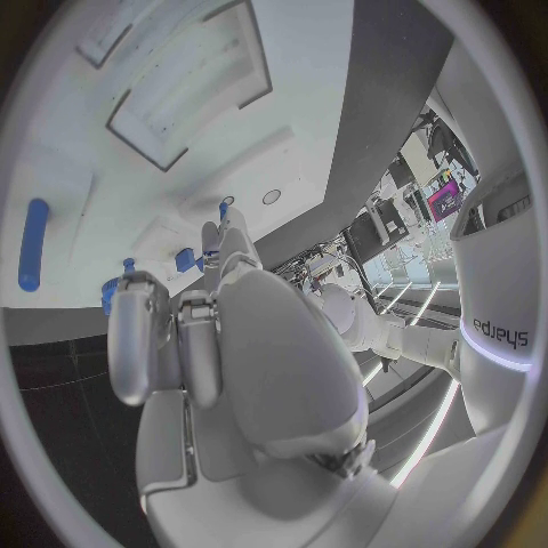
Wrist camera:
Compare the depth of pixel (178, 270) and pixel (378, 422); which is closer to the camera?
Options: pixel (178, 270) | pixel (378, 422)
pixel (178, 270)
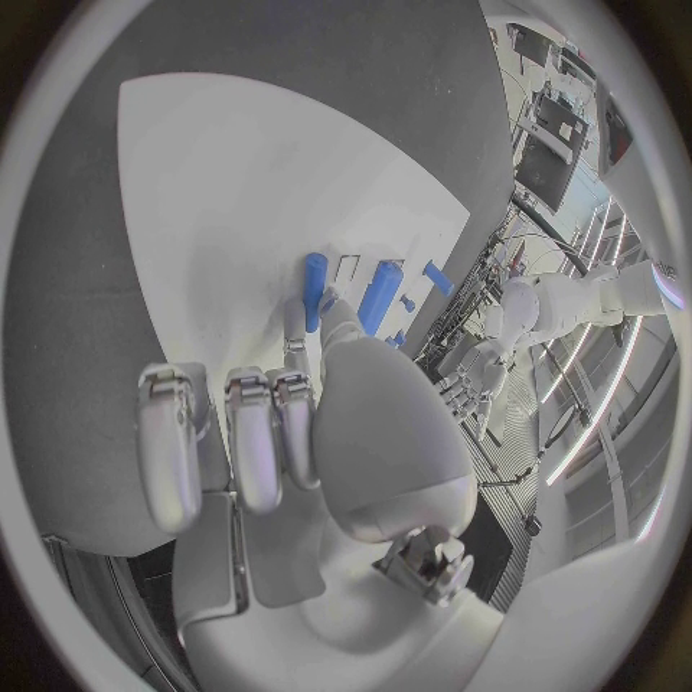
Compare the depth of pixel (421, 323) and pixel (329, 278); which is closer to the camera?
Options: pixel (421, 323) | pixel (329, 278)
pixel (329, 278)
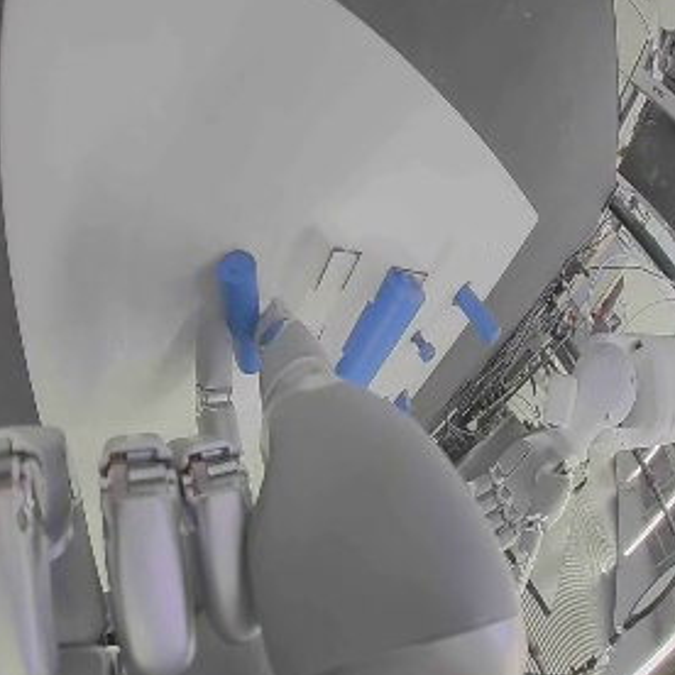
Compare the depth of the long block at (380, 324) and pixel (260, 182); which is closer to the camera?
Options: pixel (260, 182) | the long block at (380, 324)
pixel (260, 182)
